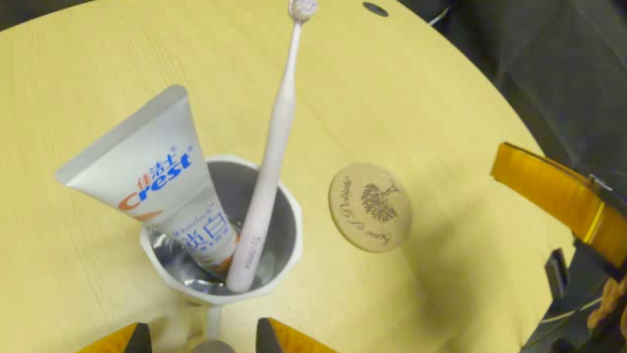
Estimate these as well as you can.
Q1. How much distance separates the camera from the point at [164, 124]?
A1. 9 centimeters

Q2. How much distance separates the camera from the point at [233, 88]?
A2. 33 centimeters

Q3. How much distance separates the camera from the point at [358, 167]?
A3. 33 centimeters

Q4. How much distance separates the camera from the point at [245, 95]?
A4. 33 centimeters

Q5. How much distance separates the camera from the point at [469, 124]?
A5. 47 centimeters

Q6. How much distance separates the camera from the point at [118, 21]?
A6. 35 centimeters

